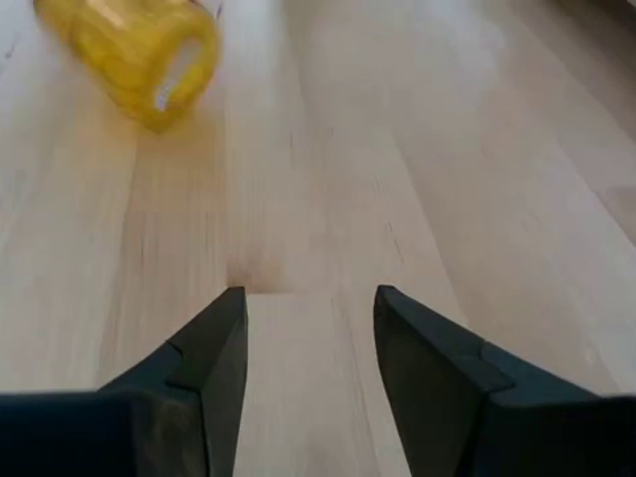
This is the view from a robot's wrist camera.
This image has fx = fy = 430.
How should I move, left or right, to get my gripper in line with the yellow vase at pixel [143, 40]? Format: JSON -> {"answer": "left"}
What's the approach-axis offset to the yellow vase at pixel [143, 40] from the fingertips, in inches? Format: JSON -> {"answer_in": 4.9}
